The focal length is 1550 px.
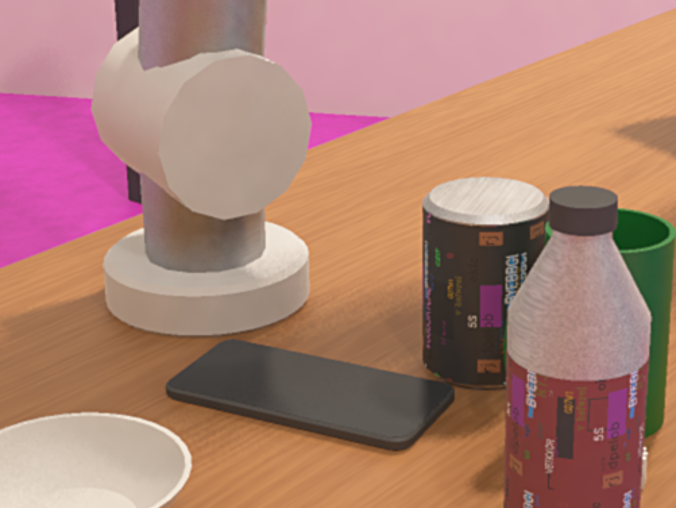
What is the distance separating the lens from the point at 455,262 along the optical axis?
0.89 meters

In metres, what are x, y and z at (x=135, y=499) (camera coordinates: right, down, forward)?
(-0.104, 0.126, 0.797)

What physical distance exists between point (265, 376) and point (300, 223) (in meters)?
0.28

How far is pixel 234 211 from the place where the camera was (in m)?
0.97

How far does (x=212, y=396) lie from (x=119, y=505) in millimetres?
120

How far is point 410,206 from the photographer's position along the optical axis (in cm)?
121.3

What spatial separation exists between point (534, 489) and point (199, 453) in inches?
8.58

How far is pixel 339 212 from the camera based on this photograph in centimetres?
120.2

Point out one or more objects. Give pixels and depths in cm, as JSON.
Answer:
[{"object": "bottle", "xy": [575, 404], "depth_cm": 68.7}, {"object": "can", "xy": [475, 273], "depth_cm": 88.5}, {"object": "bowl", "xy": [68, 484], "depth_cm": 81.2}, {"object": "phone", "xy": [313, 393], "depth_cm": 89.8}]

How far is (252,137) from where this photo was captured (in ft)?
3.16

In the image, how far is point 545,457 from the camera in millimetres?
702

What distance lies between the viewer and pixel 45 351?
97.6cm

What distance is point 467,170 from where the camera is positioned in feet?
4.23

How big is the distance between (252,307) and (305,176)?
0.31 meters

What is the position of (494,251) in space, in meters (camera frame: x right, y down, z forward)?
(0.089, -0.001, 0.879)
